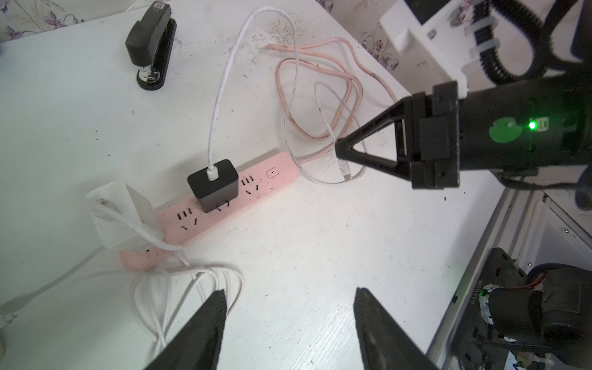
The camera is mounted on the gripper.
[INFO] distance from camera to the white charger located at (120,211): 0.18 metres
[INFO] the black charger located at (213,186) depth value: 0.22 metres
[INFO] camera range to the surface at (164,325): 0.23 metres
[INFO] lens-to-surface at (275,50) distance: 0.42 metres
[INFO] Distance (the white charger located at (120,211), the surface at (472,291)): 0.49 metres
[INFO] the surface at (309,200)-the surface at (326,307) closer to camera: The surface at (326,307)
